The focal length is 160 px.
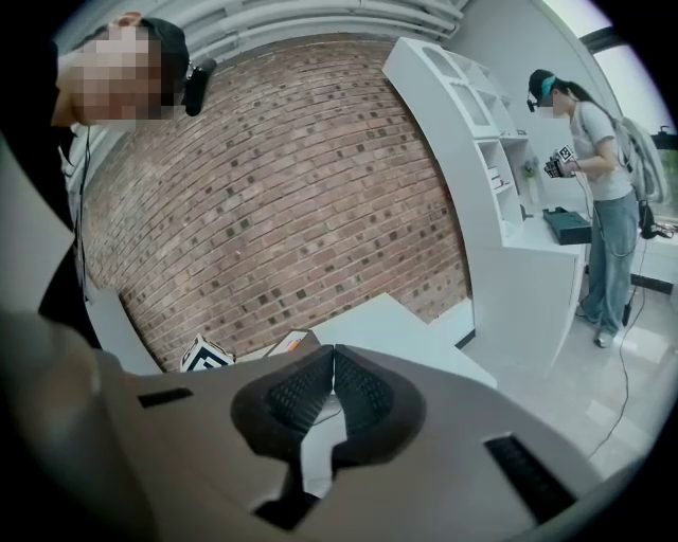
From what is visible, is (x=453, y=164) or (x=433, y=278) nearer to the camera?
(x=453, y=164)

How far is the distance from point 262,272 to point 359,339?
20.08 inches

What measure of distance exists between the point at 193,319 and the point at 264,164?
87.3cm

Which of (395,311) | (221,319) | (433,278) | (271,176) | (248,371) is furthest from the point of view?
(433,278)

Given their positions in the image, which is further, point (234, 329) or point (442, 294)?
point (442, 294)

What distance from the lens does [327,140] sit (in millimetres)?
650

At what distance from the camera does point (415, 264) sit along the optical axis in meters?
0.82

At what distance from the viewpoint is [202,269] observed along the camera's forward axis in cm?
64.9

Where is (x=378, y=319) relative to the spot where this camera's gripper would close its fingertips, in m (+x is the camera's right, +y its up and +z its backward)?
(0.166, -0.148, -0.489)

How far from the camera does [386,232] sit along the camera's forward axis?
2.506 ft

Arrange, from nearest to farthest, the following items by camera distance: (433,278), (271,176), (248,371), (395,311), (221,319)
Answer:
(248,371) < (395,311) < (271,176) < (221,319) < (433,278)

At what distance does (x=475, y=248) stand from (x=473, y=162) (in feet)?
1.46

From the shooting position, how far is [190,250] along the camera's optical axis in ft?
2.05

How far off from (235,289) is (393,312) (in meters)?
0.71

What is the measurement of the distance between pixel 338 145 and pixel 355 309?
0.79 m

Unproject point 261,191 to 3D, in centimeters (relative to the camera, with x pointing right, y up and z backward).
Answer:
(-34.3, 34.3, -64.5)

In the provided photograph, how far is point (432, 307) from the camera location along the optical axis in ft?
2.90

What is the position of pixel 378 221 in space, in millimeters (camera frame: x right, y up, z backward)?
(199, 220, -750)

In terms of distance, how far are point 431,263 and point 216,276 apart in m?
1.13

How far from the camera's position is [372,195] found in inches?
28.56

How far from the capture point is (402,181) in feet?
2.42

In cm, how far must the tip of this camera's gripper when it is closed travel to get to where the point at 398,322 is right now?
49.2

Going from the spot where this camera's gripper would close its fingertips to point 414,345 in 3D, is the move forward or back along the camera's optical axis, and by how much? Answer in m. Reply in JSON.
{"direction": "forward", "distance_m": 0.294}

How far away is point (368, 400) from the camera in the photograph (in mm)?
64

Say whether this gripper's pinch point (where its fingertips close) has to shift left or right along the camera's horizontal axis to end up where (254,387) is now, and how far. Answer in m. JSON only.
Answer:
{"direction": "left", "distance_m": 0.025}

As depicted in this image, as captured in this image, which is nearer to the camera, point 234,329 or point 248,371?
point 248,371

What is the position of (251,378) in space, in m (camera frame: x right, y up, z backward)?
(-0.036, -0.047, -0.055)
